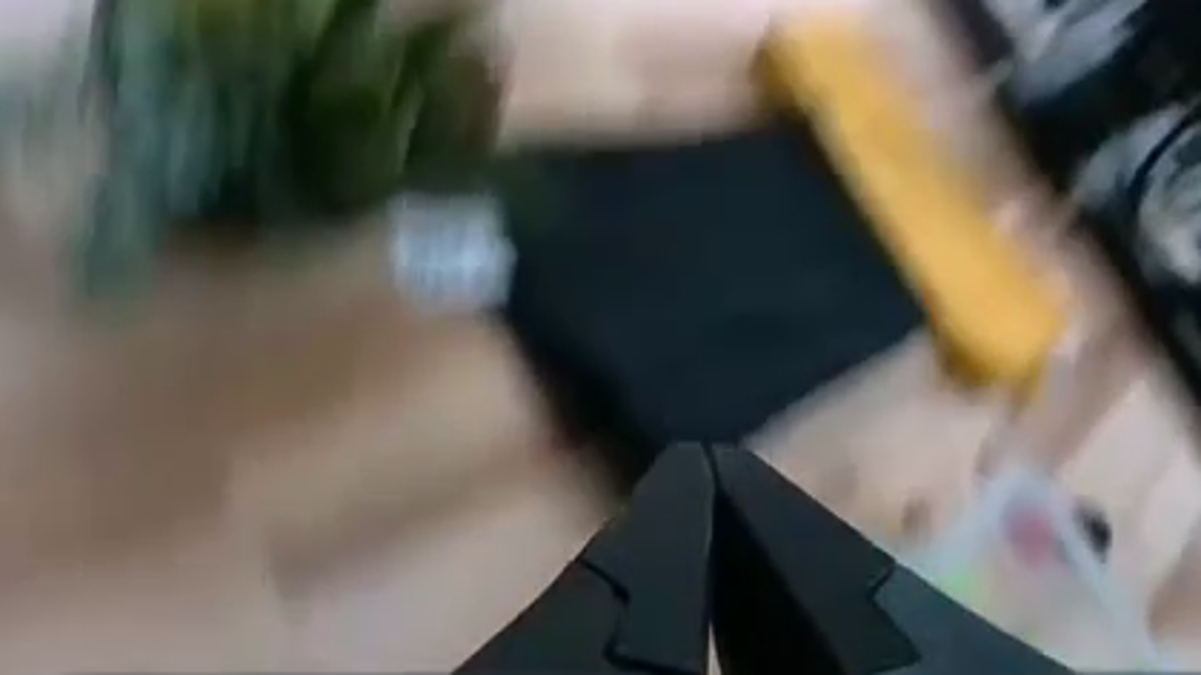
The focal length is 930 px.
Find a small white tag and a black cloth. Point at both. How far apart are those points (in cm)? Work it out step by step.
Small white tag: at (450, 247), depth ≈ 32.9 cm
Black cloth: at (710, 293), depth ≈ 40.0 cm
Offset across the image ≈ 9.9 cm
Depth offset = 40.0 - 32.9 = 7.1 cm
Distance = sqrt(offset across the image^2 + depth offset^2) = sqrt(9.9^2 + 7.1^2) = 12.2 cm
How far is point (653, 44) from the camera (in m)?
0.468
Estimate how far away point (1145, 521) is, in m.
0.551
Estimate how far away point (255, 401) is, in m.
0.272
